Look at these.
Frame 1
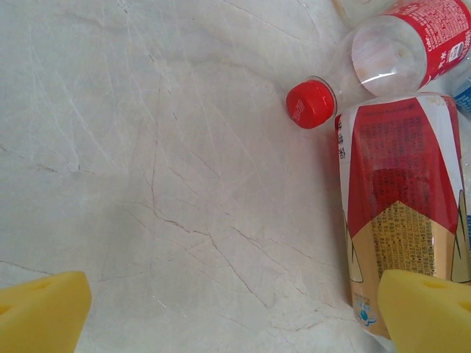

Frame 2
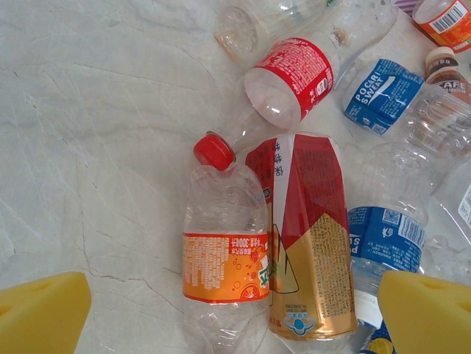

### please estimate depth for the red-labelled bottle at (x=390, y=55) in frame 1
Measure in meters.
0.189 metres.

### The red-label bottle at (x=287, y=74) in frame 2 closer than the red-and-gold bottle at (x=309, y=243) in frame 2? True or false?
False.

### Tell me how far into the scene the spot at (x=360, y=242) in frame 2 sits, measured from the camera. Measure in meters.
0.230 metres.

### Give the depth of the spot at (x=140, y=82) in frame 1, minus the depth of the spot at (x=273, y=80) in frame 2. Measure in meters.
-0.048 metres.

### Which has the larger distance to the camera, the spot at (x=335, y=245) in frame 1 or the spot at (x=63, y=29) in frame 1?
The spot at (x=335, y=245) in frame 1.

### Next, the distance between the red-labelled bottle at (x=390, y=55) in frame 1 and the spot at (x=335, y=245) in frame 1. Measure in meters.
0.134 metres.

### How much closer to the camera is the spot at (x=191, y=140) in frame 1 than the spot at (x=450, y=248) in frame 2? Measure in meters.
0.096 metres.

